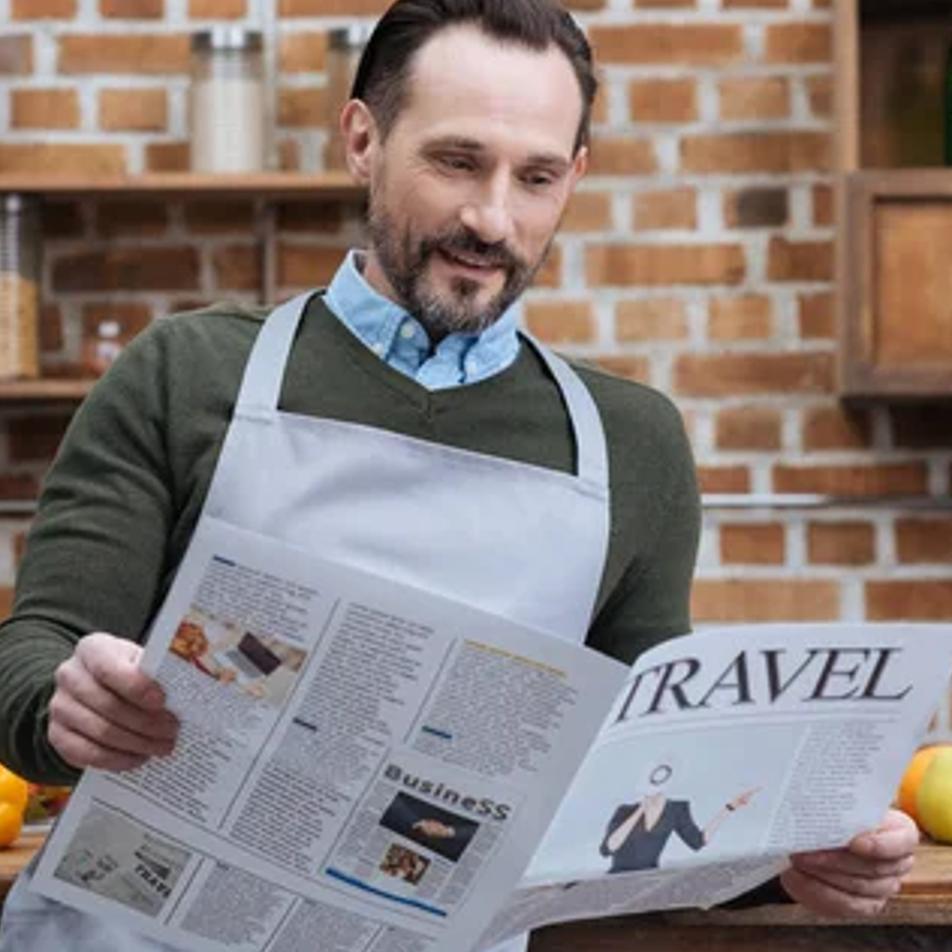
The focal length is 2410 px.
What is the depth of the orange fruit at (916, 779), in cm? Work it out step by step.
Opposite edges: (932, 745), (905, 813)
Real span: about 6.8 cm
Span in pixels = sqrt((932 - 905)^2 + (813 - 745)^2) = 73 px
Depth = focal length * real span / span in pixels = 2410 * 6.8 / 73 = 224.5 cm
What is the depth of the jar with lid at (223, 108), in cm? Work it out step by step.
Opposite edges: (228, 23), (228, 174)
Real span: about 22.7 cm
Span in pixels = 174 - 23 = 151 px
Depth = focal length * real span / span in pixels = 2410 * 22.7 / 151 = 362.3 cm
